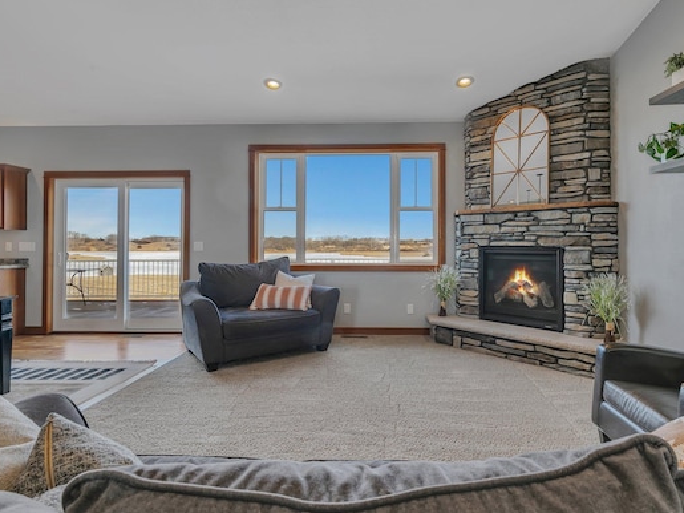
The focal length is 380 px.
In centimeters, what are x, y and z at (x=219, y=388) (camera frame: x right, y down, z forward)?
(-91, 99, 293)

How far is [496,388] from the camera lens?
9.16 ft

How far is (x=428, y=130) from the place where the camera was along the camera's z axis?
449 centimetres

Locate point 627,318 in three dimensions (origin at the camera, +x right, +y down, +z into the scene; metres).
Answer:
(2.45, 0.53, 3.09)

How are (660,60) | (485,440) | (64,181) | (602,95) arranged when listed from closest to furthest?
(485,440) < (660,60) < (602,95) < (64,181)

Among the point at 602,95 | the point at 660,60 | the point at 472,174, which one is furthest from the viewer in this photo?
the point at 472,174

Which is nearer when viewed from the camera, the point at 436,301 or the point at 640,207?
the point at 640,207

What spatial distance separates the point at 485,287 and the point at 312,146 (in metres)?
2.62

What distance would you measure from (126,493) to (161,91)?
174 inches

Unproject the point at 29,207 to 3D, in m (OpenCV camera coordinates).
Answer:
(-3.85, -0.61, 4.93)

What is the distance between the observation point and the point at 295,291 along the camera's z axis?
3.88m

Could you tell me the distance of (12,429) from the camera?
2.41 feet

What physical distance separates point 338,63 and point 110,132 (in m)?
3.17

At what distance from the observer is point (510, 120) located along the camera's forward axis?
150 inches

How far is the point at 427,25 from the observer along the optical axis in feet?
9.37

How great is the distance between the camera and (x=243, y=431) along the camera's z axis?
2.26m

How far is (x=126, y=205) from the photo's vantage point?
4925 mm

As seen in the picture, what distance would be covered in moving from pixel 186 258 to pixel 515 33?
422 centimetres

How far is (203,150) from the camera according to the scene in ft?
15.6

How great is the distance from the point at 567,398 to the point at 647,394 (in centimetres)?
109

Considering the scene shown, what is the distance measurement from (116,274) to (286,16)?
3763 mm

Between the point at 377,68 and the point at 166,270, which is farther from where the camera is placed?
the point at 166,270
